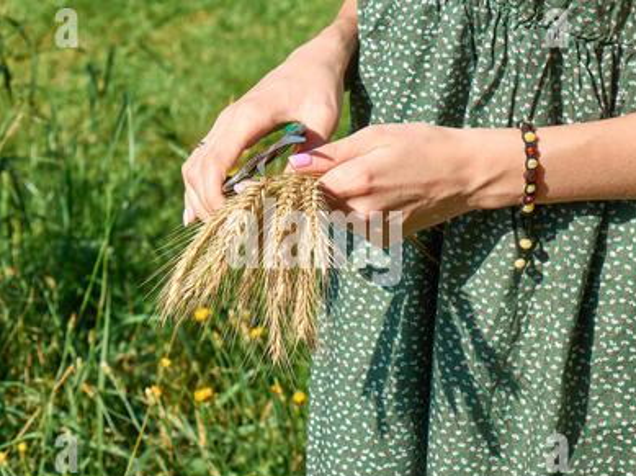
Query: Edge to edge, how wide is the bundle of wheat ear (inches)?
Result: The bundle of wheat ear: about 4.8 inches.
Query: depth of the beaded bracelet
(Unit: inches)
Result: It's 35.9 inches away.
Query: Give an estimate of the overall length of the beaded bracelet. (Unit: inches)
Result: It's about 4.0 inches long.
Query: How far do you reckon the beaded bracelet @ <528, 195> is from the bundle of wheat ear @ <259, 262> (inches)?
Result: About 7.3 inches.
